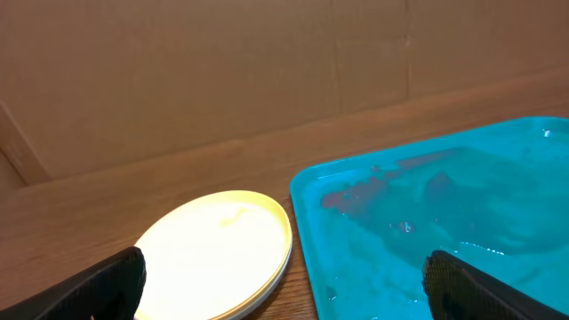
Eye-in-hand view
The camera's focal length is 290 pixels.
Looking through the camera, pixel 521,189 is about 32.7 cm away.
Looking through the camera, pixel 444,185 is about 36.0 cm away.
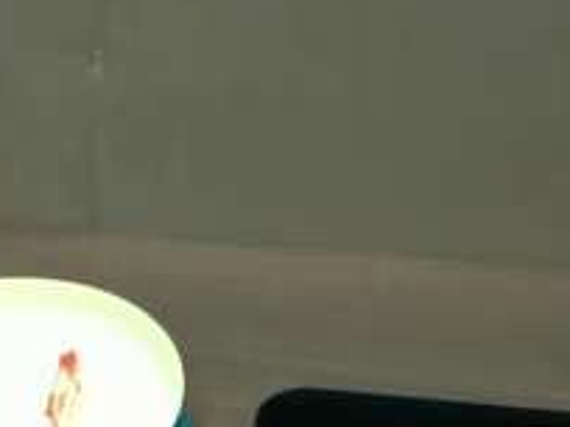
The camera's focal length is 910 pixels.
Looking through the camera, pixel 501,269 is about 62.5 cm away.
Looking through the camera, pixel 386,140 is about 61.4 cm away.
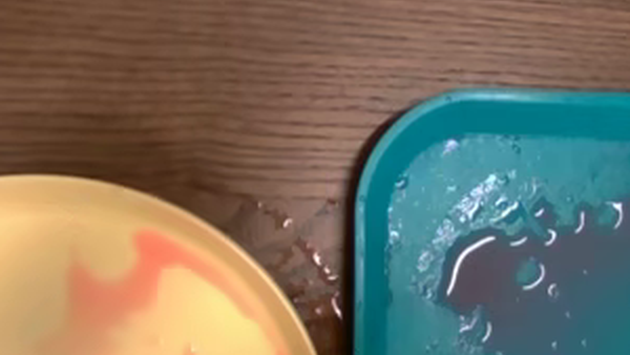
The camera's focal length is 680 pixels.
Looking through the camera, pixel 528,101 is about 26.0 cm away.
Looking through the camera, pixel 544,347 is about 26.2 cm away.
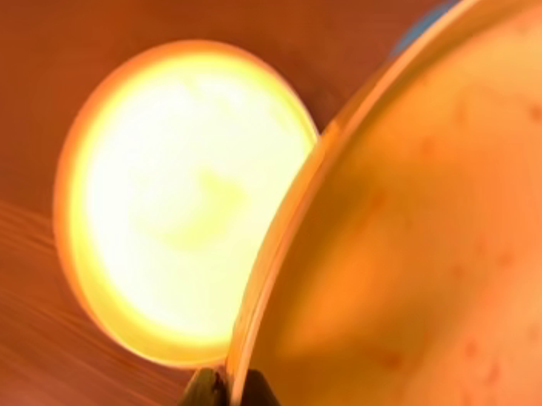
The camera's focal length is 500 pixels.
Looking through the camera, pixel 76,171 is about 34.2 cm away.
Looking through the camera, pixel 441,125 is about 10.8 cm away.
